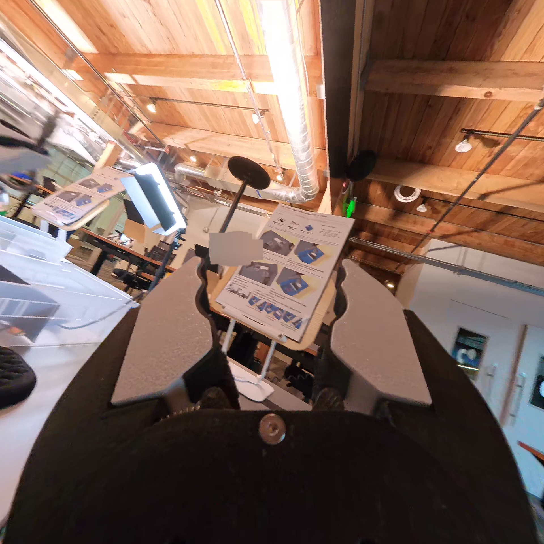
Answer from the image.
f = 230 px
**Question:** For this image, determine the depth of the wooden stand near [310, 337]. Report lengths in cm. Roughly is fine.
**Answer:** Approximately 59 cm.

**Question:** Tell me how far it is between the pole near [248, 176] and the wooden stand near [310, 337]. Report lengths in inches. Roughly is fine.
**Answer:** They're about 69 in apart.

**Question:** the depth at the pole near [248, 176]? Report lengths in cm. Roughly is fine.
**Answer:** It's 199 cm away.

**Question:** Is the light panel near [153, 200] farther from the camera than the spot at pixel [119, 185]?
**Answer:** No.

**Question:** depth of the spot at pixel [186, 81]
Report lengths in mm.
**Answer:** Its depth is about 2896 mm.

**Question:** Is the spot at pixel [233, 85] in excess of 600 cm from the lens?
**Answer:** No.

